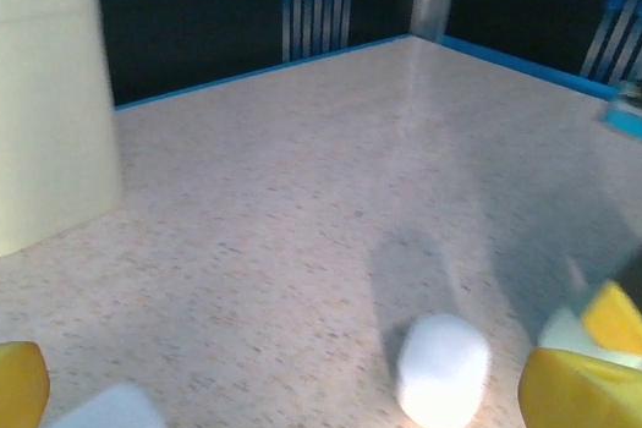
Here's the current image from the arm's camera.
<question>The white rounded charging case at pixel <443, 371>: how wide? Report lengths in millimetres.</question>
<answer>42 millimetres.</answer>
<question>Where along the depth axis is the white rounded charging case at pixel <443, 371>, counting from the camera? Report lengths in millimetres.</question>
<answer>228 millimetres.</answer>
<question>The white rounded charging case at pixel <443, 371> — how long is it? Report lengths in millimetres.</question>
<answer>60 millimetres.</answer>
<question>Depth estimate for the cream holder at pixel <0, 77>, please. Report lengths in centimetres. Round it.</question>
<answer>27 centimetres.</answer>
